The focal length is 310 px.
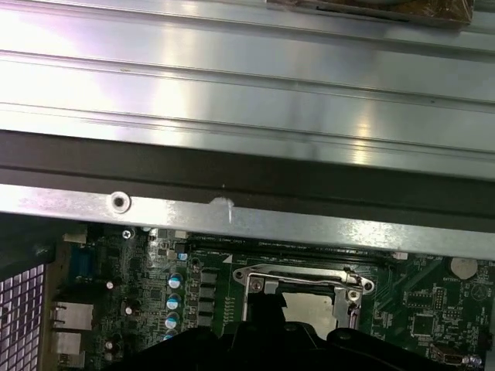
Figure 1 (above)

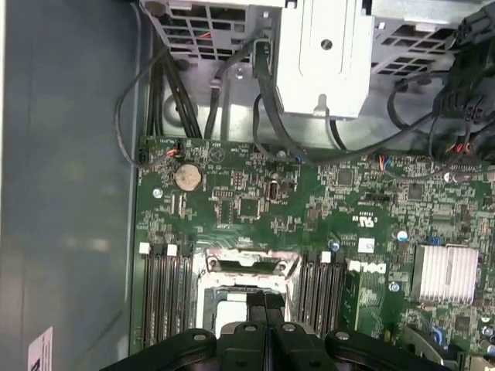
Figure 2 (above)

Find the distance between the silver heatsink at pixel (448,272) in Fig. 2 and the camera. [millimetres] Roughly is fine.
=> About 239 mm
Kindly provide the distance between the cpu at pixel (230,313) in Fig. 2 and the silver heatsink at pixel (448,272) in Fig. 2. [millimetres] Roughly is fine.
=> About 175 mm
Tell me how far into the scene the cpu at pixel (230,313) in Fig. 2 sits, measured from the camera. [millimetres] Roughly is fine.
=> About 240 mm
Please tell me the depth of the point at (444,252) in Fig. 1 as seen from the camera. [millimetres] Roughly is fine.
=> About 72 mm
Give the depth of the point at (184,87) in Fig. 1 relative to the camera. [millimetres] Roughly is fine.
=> About 239 mm
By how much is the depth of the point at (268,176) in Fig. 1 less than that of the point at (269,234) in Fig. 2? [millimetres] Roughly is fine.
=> 176 mm
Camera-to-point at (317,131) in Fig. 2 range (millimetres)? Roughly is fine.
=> About 254 mm
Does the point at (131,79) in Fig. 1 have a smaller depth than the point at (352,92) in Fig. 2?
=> No
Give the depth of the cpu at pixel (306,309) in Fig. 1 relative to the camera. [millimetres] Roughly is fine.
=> About 216 mm
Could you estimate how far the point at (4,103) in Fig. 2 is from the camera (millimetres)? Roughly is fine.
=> About 107 mm
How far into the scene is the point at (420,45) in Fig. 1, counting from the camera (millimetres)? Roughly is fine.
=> About 243 mm
